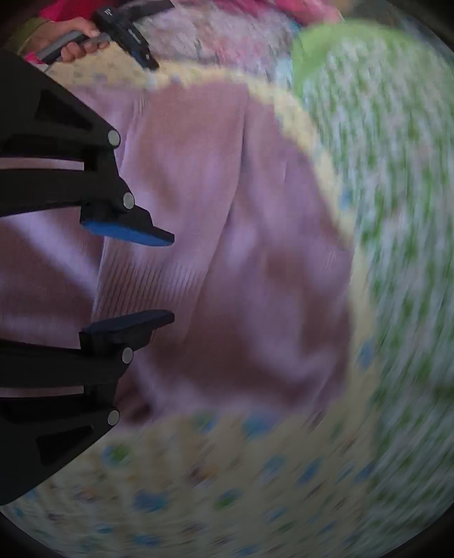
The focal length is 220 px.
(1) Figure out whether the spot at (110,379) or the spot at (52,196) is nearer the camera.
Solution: spot at (52,196)
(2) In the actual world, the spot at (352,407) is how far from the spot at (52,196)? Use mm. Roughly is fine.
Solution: 304
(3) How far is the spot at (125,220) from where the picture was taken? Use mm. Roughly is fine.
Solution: 78
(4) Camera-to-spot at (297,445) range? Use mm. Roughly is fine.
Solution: 153
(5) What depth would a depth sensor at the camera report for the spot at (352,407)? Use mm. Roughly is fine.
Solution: 186
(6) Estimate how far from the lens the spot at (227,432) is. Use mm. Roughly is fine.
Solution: 150
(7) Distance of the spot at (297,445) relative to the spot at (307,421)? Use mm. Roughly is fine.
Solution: 27
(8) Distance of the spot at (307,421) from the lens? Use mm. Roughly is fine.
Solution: 165
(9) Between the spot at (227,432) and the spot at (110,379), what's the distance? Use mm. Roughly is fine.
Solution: 139
